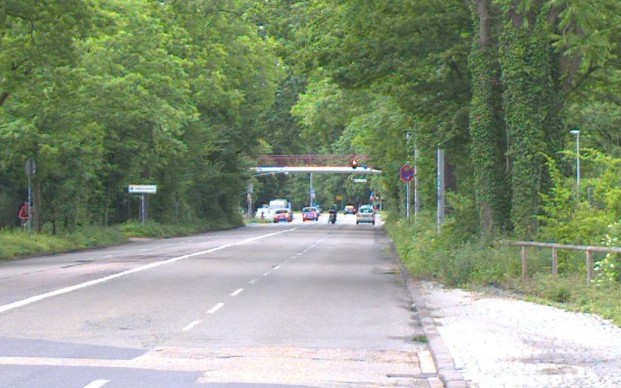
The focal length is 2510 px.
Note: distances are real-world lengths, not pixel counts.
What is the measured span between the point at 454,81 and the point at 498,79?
3.14 meters

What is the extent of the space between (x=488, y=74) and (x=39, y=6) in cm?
2356

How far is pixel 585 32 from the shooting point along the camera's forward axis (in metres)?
49.4

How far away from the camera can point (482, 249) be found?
48.8 metres

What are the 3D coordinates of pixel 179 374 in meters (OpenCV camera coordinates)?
(-1.23, 1.69, 23.56)

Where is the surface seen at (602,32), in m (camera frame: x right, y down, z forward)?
(5.53, -3.04, 47.91)

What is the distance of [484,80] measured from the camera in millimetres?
51228

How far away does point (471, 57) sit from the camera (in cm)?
5196

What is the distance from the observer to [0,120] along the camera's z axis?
78.3 meters

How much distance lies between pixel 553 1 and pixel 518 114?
357 centimetres

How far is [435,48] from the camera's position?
51.4 metres

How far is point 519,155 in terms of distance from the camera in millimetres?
50741

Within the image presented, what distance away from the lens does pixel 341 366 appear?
2553cm

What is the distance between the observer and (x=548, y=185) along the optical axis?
47887 millimetres

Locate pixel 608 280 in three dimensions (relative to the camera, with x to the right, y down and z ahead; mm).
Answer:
(4623, 1335, 39179)
